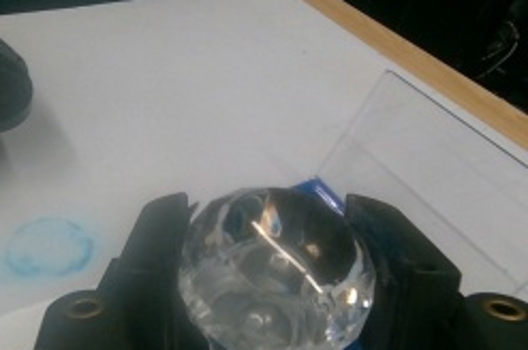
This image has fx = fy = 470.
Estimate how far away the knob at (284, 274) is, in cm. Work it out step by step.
True size ≈ 3.5 cm
Opposite edges: (186, 311), (363, 246)
Apparent size = √((363 − 186)² + (311 − 246)²) = 189 px
Distance from the camera = focal length × true size ÷ apparent size = 470 × 3.5 ÷ 189 = 8.7 cm
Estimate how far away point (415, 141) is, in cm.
27.3
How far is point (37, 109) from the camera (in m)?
0.358
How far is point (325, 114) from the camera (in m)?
0.405
